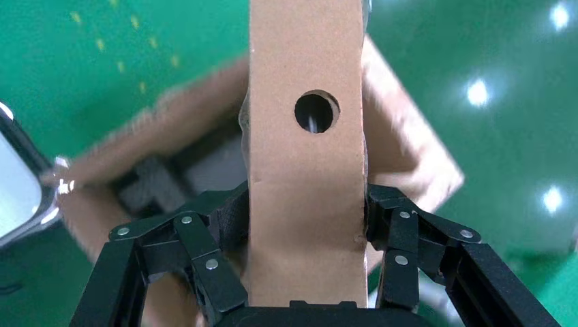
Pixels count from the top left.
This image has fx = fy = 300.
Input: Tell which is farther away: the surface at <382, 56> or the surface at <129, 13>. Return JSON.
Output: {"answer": "surface at <382, 56>"}
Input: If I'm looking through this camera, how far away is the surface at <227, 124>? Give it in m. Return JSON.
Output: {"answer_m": 0.613}
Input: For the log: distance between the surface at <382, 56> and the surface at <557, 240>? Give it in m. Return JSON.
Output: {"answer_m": 0.661}
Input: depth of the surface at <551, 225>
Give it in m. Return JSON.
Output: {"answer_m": 0.756}
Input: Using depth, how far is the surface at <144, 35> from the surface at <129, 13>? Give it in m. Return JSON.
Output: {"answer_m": 0.049}
